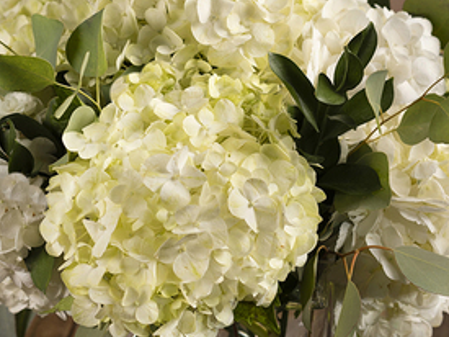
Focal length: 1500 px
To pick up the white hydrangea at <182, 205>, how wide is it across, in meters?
The white hydrangea at <182, 205>: about 0.145 meters.
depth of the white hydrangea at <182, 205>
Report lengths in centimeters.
It's 70.9 centimeters away.
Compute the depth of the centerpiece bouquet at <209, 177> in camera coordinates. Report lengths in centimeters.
It's roughly 71.2 centimeters from the lens.
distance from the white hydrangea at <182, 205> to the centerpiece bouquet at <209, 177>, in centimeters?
Close to 1.9 centimeters.
